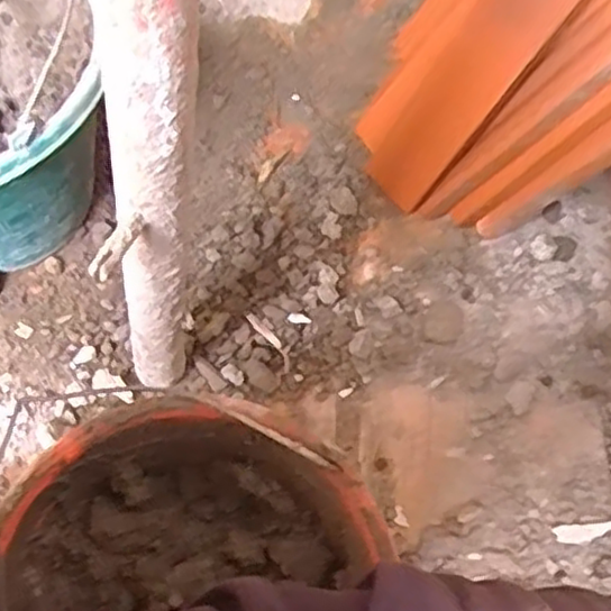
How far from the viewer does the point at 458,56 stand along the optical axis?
0.664 meters

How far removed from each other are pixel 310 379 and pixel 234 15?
0.421m

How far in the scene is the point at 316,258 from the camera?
716mm

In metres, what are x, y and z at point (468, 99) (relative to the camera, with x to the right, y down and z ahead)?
(0.127, -0.162, 0.671)

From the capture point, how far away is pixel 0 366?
646mm

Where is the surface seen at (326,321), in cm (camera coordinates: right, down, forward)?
(1.6, 1.6, 68.8)

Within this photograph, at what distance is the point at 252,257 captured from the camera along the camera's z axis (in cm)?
71.3

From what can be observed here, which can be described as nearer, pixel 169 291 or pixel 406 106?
pixel 169 291

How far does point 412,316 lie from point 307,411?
5.09 inches

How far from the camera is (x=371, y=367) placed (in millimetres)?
675

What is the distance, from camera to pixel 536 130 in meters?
0.665

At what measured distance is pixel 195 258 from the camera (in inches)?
27.84

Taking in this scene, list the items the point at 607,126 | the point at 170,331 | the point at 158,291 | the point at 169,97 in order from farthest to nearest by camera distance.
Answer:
the point at 607,126 → the point at 170,331 → the point at 158,291 → the point at 169,97

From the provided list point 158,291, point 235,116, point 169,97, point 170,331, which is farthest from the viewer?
point 235,116

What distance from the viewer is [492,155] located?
2.286ft

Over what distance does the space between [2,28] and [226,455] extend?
1.360 ft

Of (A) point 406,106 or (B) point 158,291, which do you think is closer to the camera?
(B) point 158,291

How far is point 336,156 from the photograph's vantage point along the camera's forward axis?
2.547ft

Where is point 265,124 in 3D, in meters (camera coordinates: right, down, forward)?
(-0.043, -0.176, 0.789)

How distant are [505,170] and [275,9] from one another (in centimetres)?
33.3

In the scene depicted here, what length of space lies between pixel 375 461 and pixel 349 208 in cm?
24.2

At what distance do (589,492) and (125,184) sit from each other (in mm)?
451
